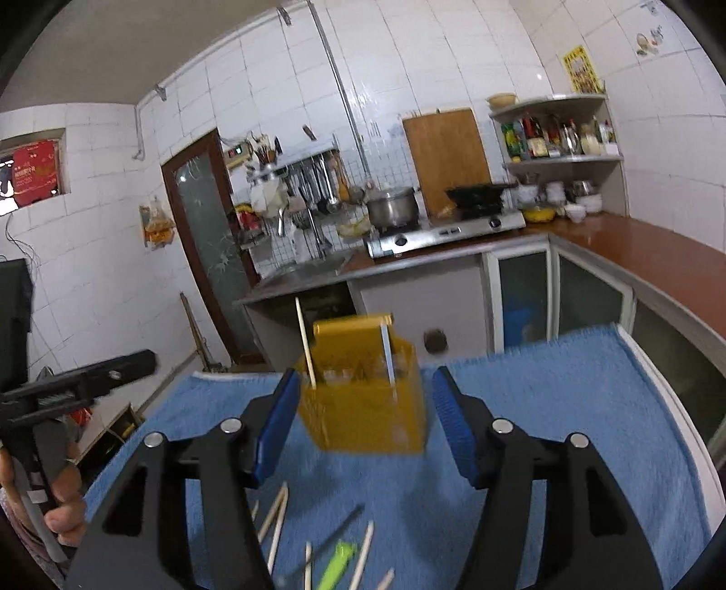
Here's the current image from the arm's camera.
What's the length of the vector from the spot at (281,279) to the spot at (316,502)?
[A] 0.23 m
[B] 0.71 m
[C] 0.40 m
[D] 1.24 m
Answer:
[D]
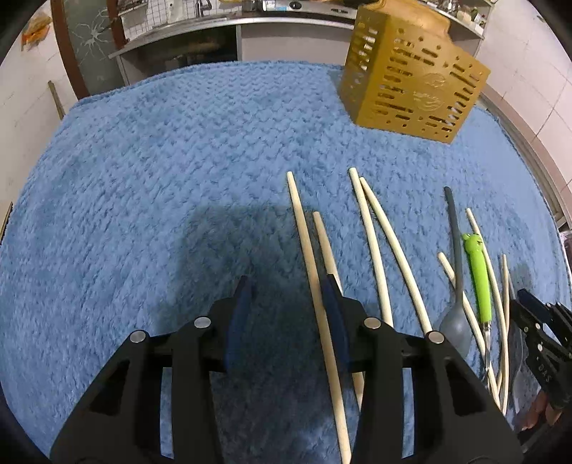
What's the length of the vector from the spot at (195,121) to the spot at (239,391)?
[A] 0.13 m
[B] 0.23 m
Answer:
[B]
